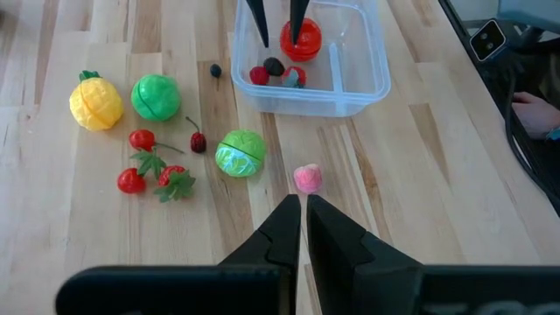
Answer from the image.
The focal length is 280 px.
is point (5, 110) further away than 0.2 m from cam
Answer:
Yes
How far off is point (104, 174) from point (428, 219)?
Answer:
~0.358 m
From where this photo was taken, how far away is point (104, 174)?
Answer:
~0.297 m
Estimate how far point (31, 137) lies from point (287, 119) in the physical scene.
Answer:
~0.282 m
I need to know if point (287, 119) is closer than 0.7 m to the camera.
Answer:
Yes
How far from the camera would you say point (231, 139) is?
Answer:
~0.289 m
Which has more distance from the camera: point (428, 219) or point (316, 205)?
Answer:
Point (428, 219)
How far into the scene is point (31, 137), counting from the camera?
Answer:
~0.303 m
